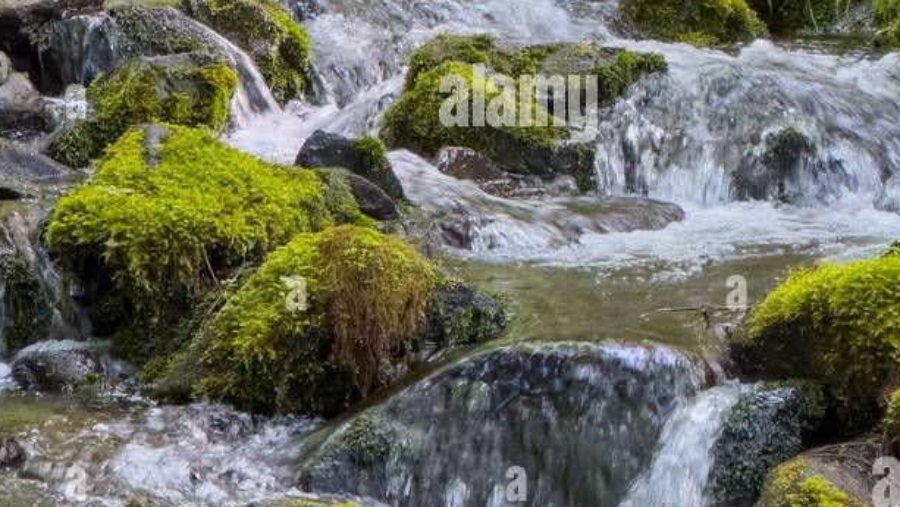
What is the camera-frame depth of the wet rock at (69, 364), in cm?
672.3
